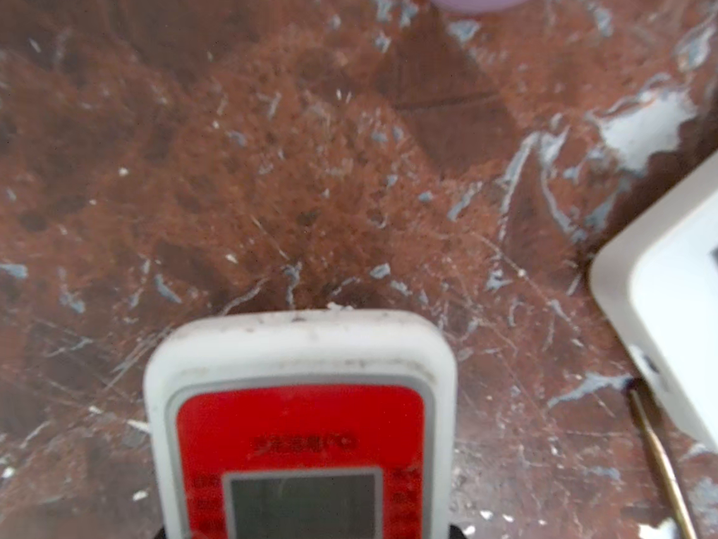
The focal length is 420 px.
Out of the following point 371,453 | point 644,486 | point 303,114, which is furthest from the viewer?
point 644,486

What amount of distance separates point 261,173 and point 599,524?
12.2 cm

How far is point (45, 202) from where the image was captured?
8.5 centimetres

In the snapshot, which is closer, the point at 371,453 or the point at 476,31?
the point at 371,453

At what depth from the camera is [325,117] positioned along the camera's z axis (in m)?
0.093

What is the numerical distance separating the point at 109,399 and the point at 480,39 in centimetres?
11.0

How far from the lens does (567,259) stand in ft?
0.346

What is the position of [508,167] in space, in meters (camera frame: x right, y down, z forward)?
(0.032, -0.021, 0.100)

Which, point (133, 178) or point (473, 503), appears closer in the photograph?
point (133, 178)

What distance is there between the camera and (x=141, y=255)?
3.51 inches

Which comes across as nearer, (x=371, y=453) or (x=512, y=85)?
(x=371, y=453)

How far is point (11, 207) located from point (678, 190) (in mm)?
140

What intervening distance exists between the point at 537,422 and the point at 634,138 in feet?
0.214

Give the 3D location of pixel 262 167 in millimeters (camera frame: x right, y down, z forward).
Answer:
(-21, -20, 92)

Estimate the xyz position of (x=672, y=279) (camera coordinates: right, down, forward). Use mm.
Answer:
(61, 2, 91)

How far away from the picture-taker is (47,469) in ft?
0.297

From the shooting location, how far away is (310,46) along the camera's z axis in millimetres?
91

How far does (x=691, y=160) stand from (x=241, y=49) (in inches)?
4.04

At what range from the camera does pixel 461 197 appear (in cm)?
10.0

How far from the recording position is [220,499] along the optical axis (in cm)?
6.9

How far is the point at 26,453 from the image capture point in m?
0.089

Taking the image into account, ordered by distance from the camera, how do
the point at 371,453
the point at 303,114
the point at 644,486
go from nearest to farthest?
the point at 371,453 < the point at 303,114 < the point at 644,486
